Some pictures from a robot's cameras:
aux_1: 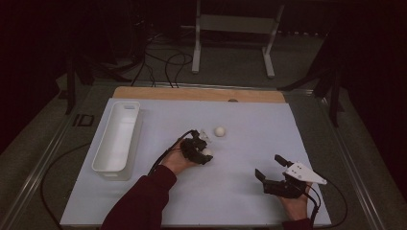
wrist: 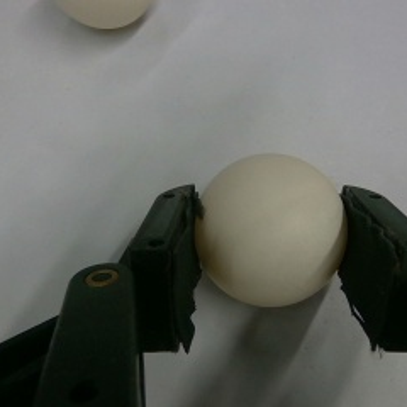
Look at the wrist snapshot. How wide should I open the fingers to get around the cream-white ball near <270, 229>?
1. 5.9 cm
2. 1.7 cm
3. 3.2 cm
3
